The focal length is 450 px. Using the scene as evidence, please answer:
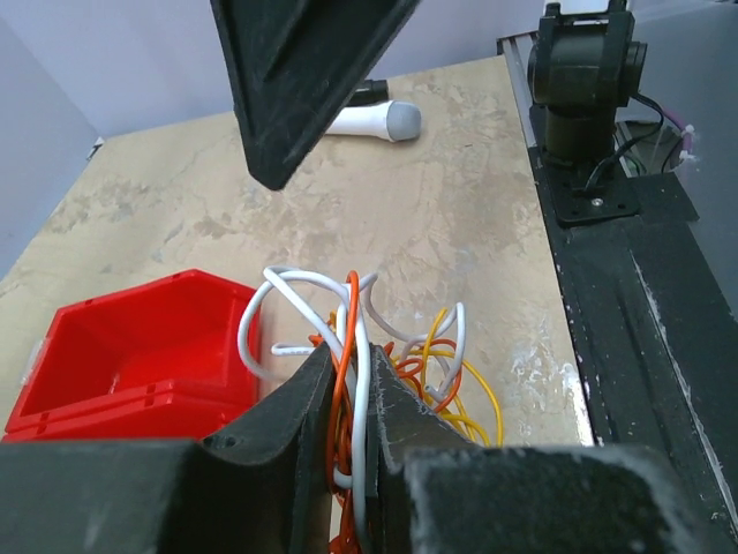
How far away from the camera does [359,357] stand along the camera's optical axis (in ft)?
0.385

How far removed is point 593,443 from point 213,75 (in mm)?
749

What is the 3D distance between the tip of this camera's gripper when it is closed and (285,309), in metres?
0.310

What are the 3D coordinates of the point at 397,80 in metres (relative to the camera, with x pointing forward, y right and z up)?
(0.678, 0.032, 0.303)

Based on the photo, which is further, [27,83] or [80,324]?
[27,83]

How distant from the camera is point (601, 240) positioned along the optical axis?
39.9 cm

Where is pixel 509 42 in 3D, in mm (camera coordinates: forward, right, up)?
(658, 196, 352)

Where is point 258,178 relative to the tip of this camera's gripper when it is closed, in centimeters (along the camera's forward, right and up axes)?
(1.1, -3.3, 6.1)

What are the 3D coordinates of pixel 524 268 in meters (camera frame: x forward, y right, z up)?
(0.408, 0.134, 0.011)

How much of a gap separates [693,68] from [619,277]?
0.320 metres

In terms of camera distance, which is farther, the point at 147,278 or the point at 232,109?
the point at 232,109

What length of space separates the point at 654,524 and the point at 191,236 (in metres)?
0.592

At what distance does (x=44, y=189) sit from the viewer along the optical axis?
28.33 inches

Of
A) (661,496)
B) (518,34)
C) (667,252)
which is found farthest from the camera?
(518,34)

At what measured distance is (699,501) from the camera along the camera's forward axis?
262 mm

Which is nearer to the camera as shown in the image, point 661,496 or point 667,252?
point 661,496

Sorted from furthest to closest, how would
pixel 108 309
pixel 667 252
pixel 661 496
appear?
pixel 108 309 → pixel 667 252 → pixel 661 496

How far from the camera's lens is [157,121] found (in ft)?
2.665

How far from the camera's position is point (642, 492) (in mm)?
31

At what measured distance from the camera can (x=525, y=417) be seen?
32.6 centimetres

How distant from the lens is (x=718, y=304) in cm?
33.3

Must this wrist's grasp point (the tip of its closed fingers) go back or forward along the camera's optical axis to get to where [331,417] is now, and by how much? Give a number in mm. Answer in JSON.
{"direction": "back", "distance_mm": 37}

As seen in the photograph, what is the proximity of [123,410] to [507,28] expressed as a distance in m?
0.679

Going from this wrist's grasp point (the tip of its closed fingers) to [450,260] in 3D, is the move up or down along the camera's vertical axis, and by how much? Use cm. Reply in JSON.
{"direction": "up", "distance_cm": 4.4}

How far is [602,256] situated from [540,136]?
18.1 cm

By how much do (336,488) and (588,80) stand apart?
378mm

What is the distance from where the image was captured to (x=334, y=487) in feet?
0.369
